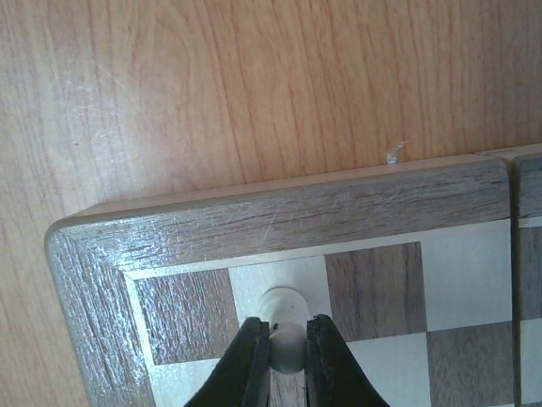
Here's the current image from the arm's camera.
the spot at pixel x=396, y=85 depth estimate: 5.0 inches
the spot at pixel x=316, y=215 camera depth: 4.3 inches
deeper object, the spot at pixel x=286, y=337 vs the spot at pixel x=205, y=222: the spot at pixel x=205, y=222
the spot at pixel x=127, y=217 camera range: 4.5 inches
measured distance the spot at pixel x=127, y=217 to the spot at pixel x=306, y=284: 2.3 inches
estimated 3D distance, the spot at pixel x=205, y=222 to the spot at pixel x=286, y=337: 1.7 inches
